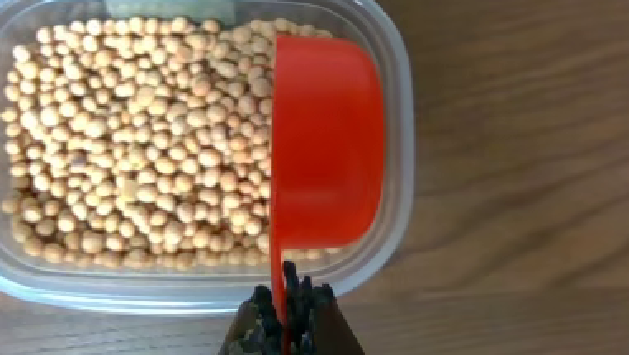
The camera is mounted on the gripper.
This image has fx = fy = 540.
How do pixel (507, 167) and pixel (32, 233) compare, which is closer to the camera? pixel (32, 233)
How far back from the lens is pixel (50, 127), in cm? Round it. 19
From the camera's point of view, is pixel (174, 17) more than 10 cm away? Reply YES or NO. YES
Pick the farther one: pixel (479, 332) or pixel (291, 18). pixel (479, 332)
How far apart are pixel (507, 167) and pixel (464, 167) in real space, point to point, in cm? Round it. 2
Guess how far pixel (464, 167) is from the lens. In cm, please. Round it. 27
